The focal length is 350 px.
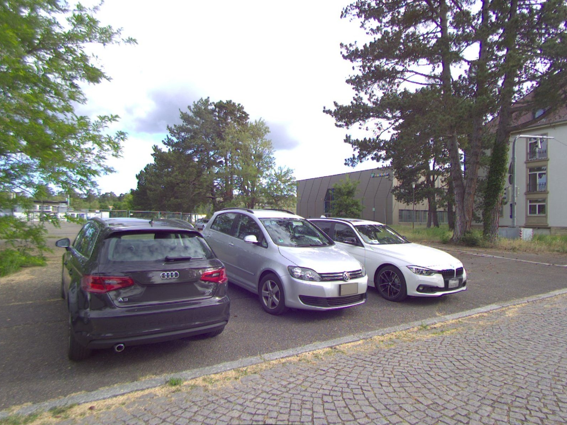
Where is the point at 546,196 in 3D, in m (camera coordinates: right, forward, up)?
(29.27, 40.13, 1.71)

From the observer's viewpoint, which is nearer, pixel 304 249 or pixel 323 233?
pixel 304 249

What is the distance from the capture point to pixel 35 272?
7587 mm

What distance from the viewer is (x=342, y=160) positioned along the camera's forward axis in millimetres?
21114

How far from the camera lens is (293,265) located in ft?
16.9

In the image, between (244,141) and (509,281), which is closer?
(509,281)

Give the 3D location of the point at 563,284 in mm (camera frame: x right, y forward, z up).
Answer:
(6921, 8889, -1711)

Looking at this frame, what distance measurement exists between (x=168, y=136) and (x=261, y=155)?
1451 cm

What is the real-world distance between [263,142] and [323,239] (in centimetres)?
4010

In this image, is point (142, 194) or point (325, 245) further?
point (142, 194)

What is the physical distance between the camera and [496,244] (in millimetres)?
17452

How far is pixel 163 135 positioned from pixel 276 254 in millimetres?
50258

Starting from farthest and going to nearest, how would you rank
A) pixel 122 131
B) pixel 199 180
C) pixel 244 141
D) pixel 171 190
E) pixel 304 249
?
pixel 171 190 → pixel 199 180 → pixel 244 141 → pixel 122 131 → pixel 304 249

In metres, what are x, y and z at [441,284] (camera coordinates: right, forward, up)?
(2.87, 6.45, -1.25)

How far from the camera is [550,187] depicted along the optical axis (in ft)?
131

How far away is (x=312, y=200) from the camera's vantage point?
7535 cm

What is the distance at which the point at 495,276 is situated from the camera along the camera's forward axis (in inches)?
365

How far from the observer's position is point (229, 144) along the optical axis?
148ft

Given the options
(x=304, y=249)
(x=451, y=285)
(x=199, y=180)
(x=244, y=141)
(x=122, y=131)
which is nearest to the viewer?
(x=304, y=249)

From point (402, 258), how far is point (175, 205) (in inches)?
1697

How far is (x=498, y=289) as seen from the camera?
25.9ft

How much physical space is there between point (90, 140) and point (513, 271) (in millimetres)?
12869

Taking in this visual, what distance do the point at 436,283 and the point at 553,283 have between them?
4724 mm
